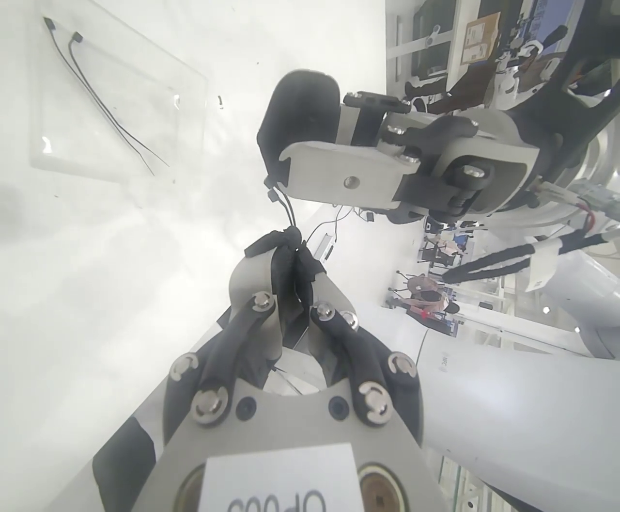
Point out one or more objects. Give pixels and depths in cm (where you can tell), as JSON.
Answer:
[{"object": "black zip tie", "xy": [273, 195]}, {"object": "desk", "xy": [72, 290], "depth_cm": 17.1}, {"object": "clear tray", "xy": [146, 67]}]

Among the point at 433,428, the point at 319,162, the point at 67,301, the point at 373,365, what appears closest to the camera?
the point at 373,365

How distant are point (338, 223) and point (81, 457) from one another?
1.883 m

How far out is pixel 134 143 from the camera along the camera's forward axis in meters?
0.183

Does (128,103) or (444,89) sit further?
(444,89)

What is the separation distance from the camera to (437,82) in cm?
240.1

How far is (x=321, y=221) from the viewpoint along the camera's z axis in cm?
170.4

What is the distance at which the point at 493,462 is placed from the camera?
32.1 cm

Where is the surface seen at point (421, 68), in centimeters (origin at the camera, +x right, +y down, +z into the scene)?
(138.4, -208.3, 241.5)

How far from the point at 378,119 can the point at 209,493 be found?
16.3 centimetres

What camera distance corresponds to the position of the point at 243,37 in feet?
0.784

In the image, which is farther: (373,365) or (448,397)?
(448,397)

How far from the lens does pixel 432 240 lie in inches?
204.35

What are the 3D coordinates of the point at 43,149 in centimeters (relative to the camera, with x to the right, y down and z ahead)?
(-17.2, -7.1, 14.6)

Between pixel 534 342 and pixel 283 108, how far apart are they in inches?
265.63

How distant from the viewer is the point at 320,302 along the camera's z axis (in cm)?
9.1

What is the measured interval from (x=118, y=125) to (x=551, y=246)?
30.1 centimetres

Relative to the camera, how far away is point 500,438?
319 mm
